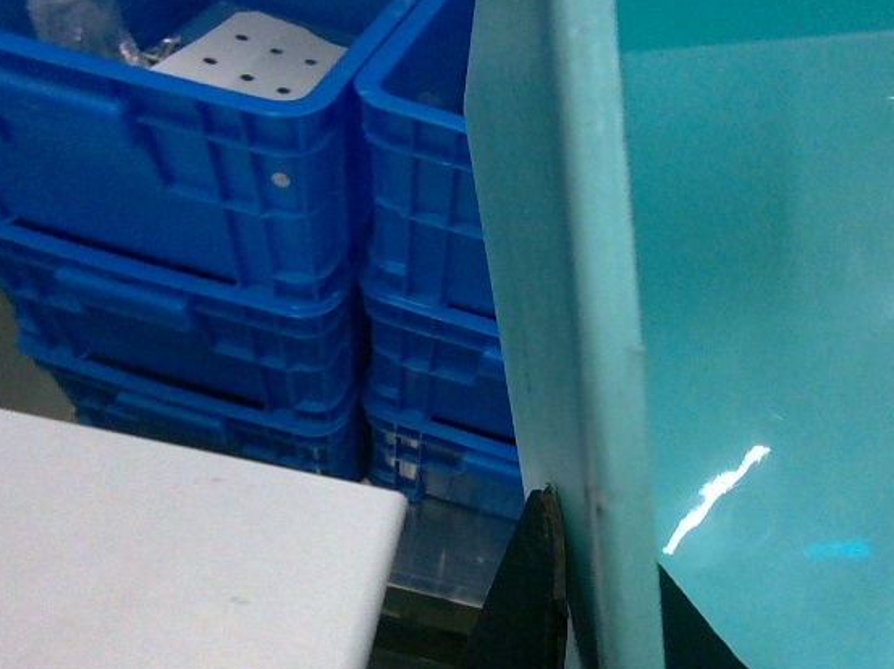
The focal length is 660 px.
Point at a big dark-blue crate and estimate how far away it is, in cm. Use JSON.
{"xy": [425, 243], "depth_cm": 44.3}
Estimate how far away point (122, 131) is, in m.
0.368
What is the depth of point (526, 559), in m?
0.080
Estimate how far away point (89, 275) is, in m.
0.473
